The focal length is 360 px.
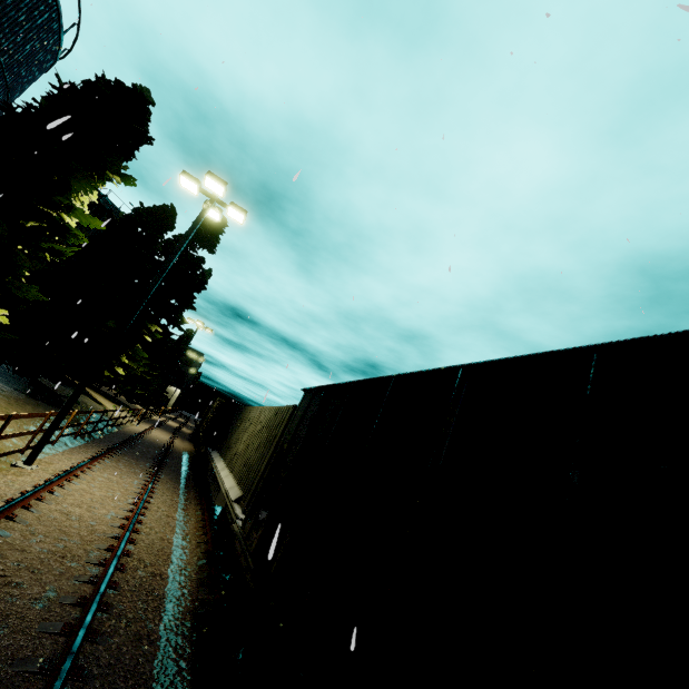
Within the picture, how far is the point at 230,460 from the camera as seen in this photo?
1285cm

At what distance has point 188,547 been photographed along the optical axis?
899 cm

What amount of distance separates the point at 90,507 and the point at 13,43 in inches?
612

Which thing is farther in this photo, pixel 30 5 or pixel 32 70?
pixel 32 70

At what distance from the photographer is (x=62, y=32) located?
45.5 ft

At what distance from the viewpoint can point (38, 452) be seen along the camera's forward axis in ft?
31.4

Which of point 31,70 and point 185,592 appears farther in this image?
point 31,70

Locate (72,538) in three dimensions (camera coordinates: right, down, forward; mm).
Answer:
(-5281, 3683, 6733)

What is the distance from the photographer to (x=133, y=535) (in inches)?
314

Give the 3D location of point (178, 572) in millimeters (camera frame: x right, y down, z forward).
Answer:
(-3606, 4801, 7470)

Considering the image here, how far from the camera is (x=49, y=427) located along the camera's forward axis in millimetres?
9731

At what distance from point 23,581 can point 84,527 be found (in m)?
2.65

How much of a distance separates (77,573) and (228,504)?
10.8ft

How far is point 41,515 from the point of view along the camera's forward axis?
23.0 feet

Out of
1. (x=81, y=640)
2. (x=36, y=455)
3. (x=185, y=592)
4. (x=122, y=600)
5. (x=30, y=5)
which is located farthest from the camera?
(x=30, y=5)

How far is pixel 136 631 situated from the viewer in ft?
16.7

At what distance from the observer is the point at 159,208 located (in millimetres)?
20077

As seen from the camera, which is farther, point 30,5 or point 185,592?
point 30,5

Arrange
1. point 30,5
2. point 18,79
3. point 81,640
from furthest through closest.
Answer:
point 18,79
point 30,5
point 81,640

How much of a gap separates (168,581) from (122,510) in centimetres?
329

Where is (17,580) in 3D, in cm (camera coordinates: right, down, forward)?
(-464, 329, 492)

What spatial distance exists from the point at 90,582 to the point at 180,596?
168cm

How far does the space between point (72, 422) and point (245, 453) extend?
10.9m
